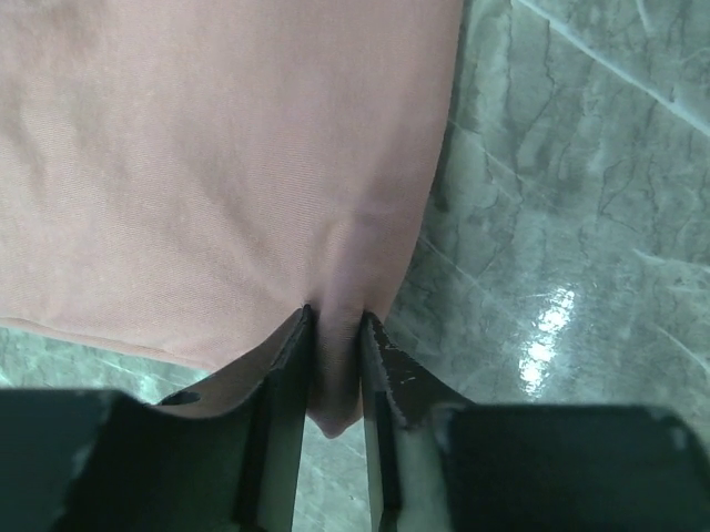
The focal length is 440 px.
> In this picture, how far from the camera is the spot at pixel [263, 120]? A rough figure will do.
About 15 centimetres.
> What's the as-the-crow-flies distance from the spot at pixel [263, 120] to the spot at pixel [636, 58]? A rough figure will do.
About 12 centimetres.
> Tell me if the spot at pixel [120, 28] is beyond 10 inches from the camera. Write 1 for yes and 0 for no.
0
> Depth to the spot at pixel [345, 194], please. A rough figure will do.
About 15 centimetres.
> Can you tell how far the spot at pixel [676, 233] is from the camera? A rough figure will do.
About 13 centimetres.
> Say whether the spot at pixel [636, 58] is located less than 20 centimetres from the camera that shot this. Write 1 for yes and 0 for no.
1
